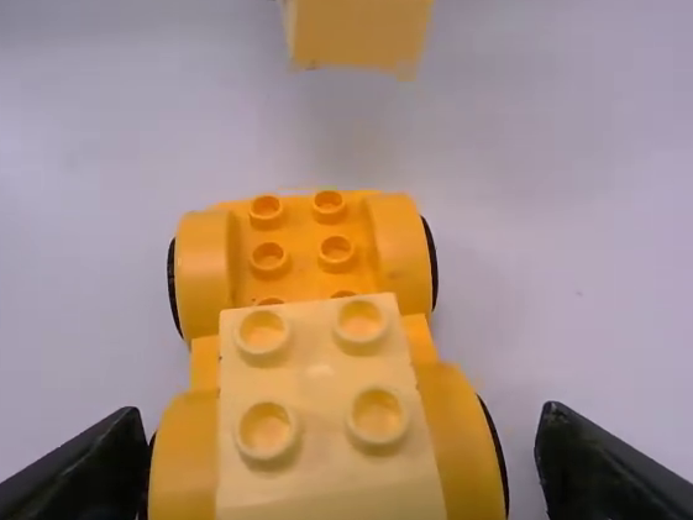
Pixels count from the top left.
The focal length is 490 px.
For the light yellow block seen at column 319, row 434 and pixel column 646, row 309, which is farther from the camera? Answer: pixel column 646, row 309
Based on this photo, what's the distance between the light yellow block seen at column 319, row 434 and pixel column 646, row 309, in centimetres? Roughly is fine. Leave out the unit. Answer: 11
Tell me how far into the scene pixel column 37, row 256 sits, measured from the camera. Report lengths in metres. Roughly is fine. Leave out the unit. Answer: 0.14
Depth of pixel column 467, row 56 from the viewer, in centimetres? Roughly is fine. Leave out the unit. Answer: 22
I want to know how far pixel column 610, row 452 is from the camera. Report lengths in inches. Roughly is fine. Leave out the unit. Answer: 3
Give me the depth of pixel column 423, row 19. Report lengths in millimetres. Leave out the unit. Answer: 113
